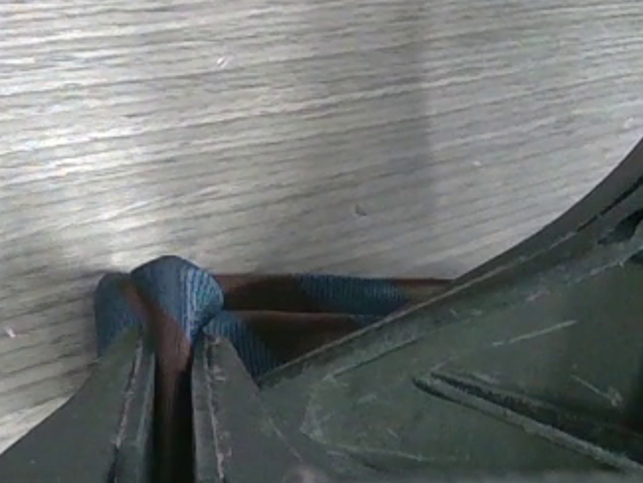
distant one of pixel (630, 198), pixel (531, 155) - pixel (531, 155)
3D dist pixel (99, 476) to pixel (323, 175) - 14 centimetres
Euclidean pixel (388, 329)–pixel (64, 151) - 7 centimetres
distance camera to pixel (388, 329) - 17 centimetres
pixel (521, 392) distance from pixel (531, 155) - 12 centimetres
